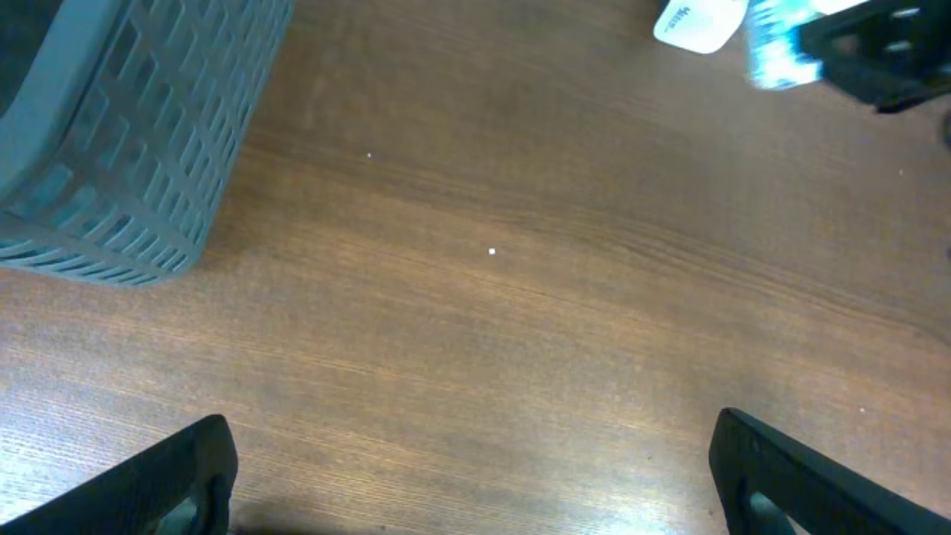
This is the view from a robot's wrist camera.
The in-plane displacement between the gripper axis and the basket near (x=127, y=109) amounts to 7 inches left and 2 inches up.
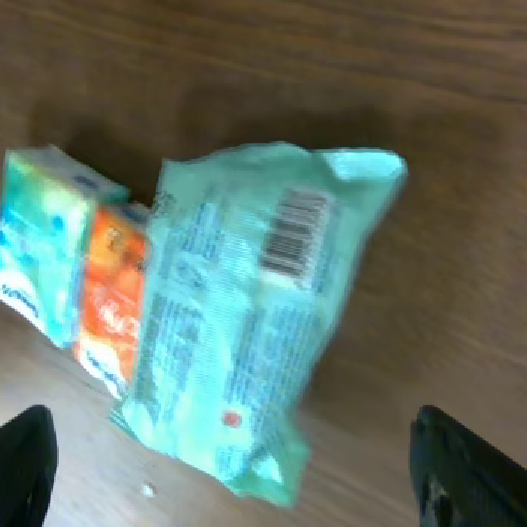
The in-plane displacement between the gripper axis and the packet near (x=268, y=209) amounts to 0 inches right and 1 inch up.
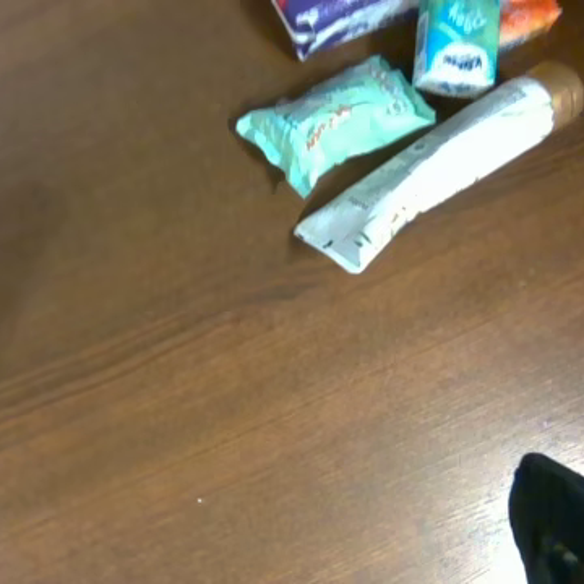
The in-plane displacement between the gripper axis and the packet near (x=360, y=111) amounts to 3 inches right and 1 inch up.
